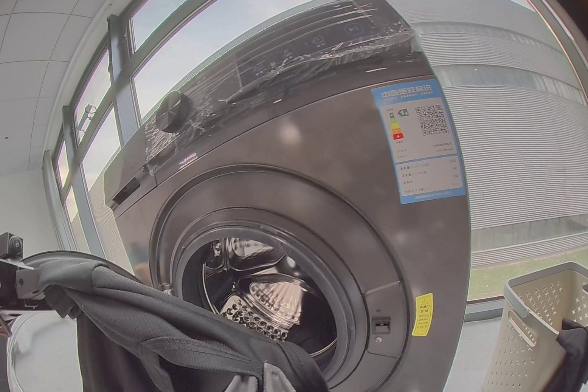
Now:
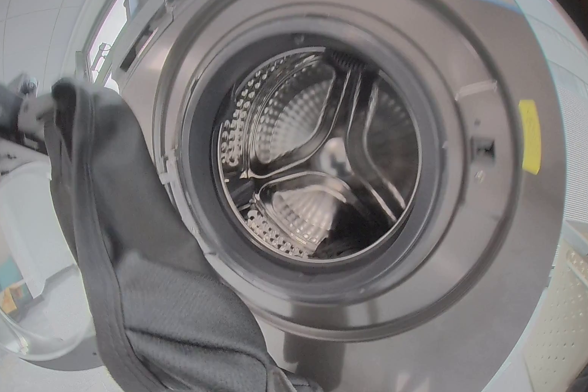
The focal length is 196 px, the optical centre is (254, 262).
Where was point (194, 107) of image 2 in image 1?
[184, 265]
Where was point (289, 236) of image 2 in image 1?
[266, 317]
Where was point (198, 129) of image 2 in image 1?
[188, 274]
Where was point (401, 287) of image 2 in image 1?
[336, 388]
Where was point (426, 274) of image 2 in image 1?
[350, 382]
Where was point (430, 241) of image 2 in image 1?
[348, 368]
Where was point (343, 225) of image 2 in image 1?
[309, 309]
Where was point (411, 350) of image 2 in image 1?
out of view
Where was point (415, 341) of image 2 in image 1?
out of view
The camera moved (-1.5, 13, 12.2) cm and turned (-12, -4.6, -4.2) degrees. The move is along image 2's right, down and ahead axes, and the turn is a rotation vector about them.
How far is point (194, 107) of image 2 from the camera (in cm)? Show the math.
Same point in image 1: (184, 265)
Lens distortion: too large to triangulate
Estimated depth ~ 20.8 cm
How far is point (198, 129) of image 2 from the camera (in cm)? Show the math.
Same point in image 1: (188, 274)
Lens distortion: too large to triangulate
Estimated depth ~ 24.3 cm
